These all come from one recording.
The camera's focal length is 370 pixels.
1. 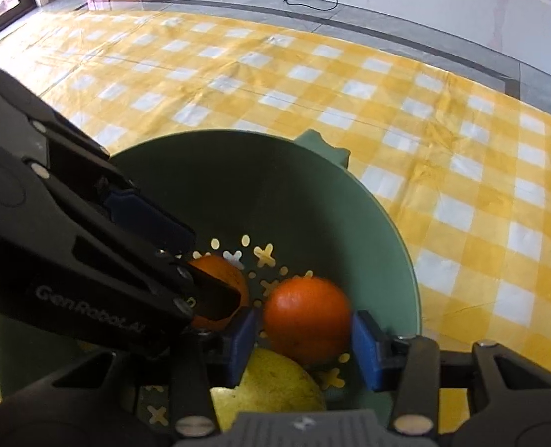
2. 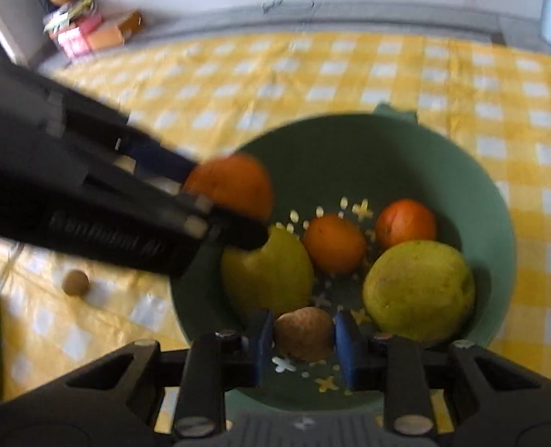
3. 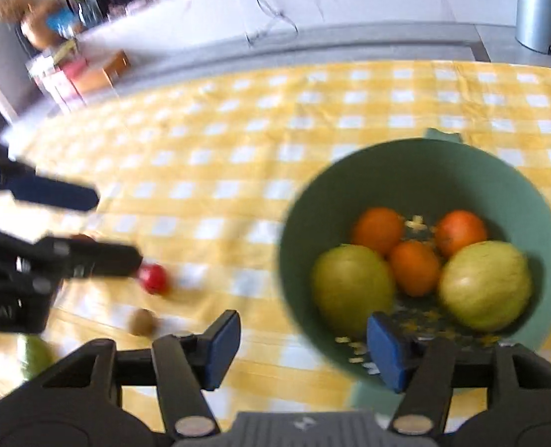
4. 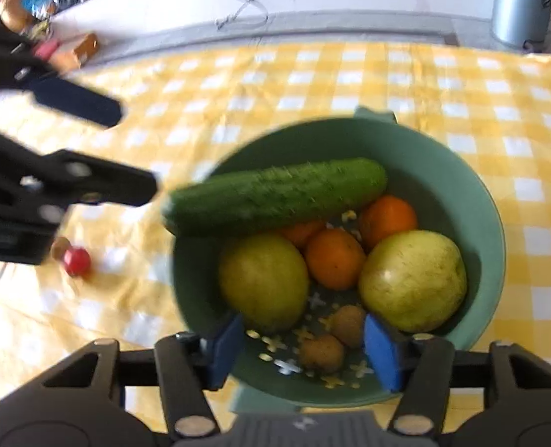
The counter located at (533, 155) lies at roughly 30 centimetres from the camera.
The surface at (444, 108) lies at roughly 37 centimetres from the camera.
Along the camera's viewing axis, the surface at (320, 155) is 28 centimetres out.
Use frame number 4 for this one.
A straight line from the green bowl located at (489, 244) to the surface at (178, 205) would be 18 centimetres long.
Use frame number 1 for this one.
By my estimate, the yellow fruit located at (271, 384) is 12 centimetres from the camera.
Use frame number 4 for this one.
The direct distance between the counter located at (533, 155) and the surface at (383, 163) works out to 18 centimetres.
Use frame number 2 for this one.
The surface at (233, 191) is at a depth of 17 centimetres.
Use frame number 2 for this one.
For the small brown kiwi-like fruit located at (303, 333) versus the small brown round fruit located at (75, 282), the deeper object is the small brown round fruit.
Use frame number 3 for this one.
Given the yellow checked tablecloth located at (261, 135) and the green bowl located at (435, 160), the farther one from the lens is the yellow checked tablecloth.
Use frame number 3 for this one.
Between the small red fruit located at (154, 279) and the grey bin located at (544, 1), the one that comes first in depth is the small red fruit.
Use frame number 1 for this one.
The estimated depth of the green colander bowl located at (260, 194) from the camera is 22 centimetres.
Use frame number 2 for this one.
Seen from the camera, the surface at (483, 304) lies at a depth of 18 centimetres.
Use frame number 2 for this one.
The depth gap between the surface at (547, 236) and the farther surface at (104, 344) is 4 centimetres.
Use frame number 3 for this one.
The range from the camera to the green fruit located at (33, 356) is 32 centimetres.
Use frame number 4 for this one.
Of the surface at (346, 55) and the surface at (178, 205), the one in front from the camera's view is the surface at (178, 205).
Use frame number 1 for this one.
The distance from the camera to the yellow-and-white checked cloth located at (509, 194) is 27 centimetres.
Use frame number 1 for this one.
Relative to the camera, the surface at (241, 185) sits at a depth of 22 centimetres.
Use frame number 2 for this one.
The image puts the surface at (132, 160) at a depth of 18 centimetres.
